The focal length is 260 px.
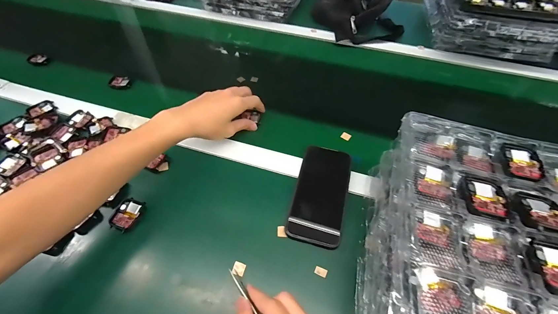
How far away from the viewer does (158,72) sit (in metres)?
0.999

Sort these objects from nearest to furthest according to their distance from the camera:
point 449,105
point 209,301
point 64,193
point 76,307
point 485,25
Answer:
point 64,193 → point 76,307 → point 209,301 → point 485,25 → point 449,105

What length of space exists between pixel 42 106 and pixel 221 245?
0.434 metres

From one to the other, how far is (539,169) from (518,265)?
0.120 metres

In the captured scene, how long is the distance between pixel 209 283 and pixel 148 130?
0.875ft

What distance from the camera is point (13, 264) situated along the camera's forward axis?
26.8 cm

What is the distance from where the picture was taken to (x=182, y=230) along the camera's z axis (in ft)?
1.428

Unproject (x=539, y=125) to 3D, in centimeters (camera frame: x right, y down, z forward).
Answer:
(75.2, -9.1, 75.3)

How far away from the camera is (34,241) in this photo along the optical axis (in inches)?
10.89

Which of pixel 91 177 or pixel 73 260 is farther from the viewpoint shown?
pixel 73 260

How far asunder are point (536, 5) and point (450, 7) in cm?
16.2

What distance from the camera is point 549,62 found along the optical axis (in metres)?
0.640

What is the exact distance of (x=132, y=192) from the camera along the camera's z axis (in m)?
0.407

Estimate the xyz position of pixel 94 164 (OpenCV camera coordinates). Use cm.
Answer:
(-21.9, 0.9, 30.9)

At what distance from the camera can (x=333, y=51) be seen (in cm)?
85.2

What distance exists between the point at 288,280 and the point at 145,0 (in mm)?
889

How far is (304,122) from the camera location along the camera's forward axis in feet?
1.656

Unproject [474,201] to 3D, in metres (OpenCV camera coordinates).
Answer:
(0.192, 0.044, 0.256)

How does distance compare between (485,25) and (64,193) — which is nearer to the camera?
(64,193)

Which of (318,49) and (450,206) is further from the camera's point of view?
(318,49)

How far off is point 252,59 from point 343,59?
0.304 metres

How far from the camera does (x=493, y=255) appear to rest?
9.38 inches

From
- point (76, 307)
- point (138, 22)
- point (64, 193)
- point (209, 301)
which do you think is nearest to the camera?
point (64, 193)
